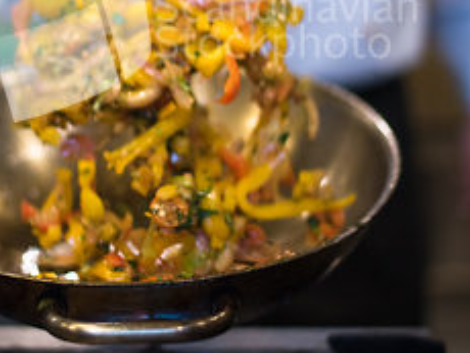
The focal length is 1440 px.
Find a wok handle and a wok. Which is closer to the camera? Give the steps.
Wok handle: pixel (137, 327), depth ≈ 80.8 cm
Wok: pixel (9, 164), depth ≈ 102.8 cm
Comparison: 80.8 < 102.8
Closer: wok handle
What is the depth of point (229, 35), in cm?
90.4
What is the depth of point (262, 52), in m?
0.93
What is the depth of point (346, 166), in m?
1.00
